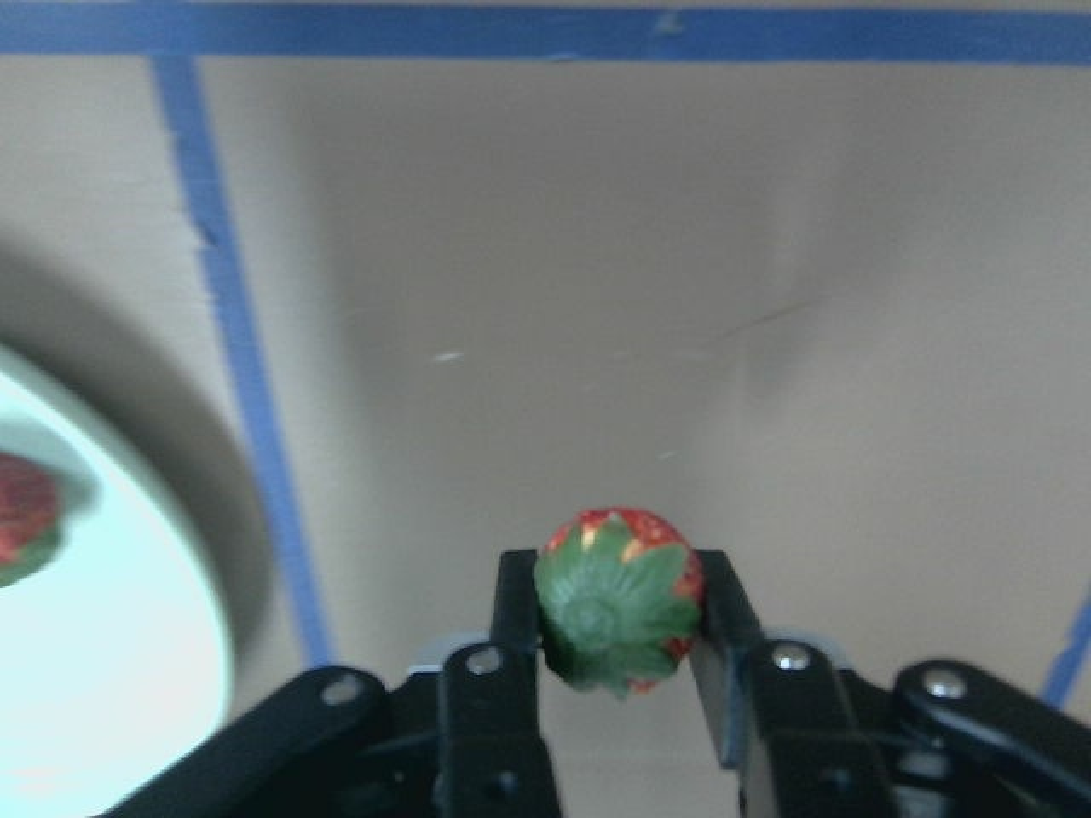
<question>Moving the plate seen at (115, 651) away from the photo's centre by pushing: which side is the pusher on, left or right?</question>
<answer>Right.</answer>
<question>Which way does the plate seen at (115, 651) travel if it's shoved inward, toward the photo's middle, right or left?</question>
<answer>Right.</answer>
